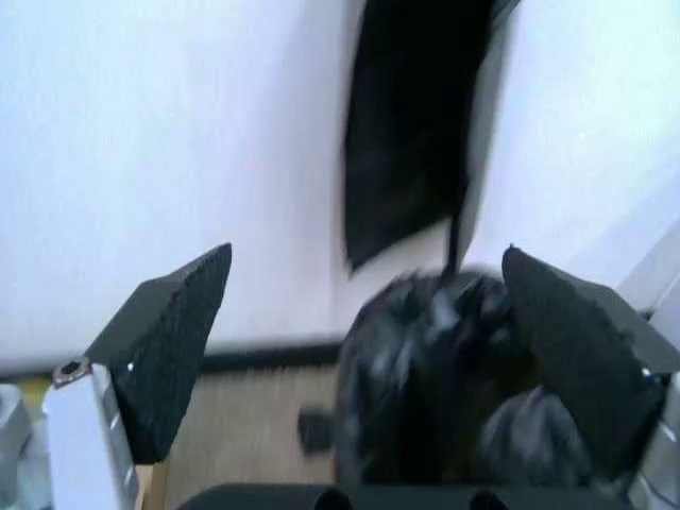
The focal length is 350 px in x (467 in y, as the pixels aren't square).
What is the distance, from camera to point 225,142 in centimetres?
37.6

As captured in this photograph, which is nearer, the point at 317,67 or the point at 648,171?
the point at 317,67

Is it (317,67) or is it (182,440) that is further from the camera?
(182,440)

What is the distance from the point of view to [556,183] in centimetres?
50.6

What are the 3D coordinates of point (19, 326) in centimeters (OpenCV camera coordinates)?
(-40.0, 6.5, 42.8)

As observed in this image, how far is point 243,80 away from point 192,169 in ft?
0.316

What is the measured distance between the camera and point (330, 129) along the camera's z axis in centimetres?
39.4

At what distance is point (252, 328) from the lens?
1.704 ft

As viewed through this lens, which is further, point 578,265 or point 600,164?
point 578,265

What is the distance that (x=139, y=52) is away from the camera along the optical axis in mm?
318

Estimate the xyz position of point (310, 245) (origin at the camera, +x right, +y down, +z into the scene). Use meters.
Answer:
(-0.037, -0.012, 0.470)

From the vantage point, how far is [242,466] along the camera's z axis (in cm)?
45.8

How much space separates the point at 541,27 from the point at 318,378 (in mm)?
466

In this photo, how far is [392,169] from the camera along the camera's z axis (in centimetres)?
37.4

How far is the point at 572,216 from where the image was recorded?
54.7cm

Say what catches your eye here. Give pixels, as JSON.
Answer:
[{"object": "bagged bin", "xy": [446, 392]}]

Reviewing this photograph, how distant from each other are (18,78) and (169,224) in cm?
16.2

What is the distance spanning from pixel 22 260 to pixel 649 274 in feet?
3.353
